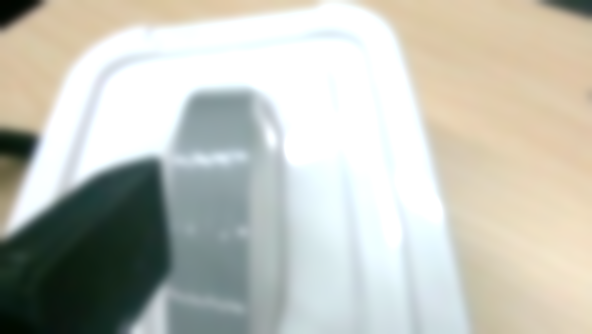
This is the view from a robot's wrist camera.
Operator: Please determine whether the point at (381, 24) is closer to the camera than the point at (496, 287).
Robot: yes
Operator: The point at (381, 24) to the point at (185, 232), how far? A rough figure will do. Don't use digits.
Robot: fourteen centimetres
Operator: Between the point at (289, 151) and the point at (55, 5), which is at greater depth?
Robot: the point at (55, 5)
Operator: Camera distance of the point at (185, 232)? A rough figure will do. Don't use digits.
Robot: sixteen centimetres
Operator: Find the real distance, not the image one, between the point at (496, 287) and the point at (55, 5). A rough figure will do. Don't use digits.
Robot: fifty-one centimetres
